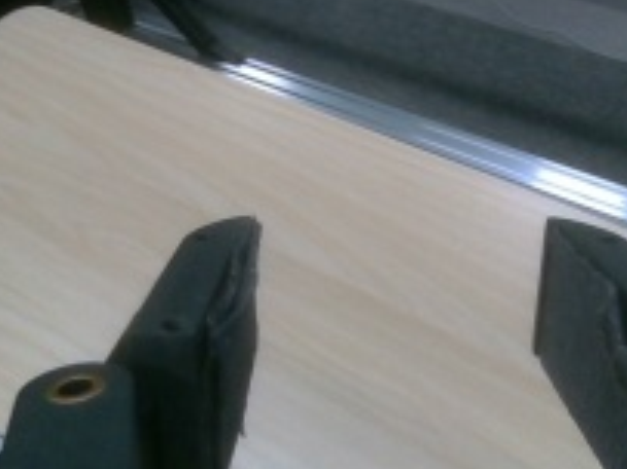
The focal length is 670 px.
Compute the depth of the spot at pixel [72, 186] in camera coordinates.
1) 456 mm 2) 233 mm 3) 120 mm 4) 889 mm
1) 456 mm
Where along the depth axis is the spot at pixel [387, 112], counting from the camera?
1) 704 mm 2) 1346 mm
2) 1346 mm
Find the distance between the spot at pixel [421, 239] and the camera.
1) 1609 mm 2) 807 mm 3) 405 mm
3) 405 mm
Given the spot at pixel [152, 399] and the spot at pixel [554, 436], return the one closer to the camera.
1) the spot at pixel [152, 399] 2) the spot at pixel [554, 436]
1) the spot at pixel [152, 399]
